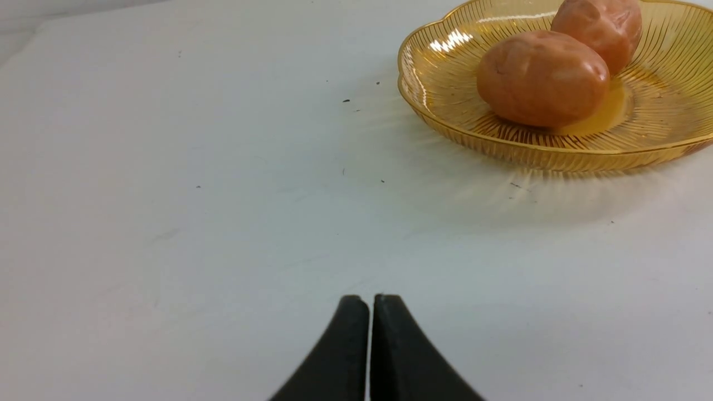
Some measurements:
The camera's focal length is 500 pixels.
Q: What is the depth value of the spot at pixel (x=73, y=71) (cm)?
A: 55.4 cm
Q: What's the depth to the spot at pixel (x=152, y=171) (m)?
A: 0.390 m
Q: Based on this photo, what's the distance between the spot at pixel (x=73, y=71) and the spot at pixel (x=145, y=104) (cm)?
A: 14.8 cm
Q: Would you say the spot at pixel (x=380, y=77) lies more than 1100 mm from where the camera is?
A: No
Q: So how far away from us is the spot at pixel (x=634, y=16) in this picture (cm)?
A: 35.7 cm
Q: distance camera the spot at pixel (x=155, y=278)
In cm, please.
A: 30.4 cm
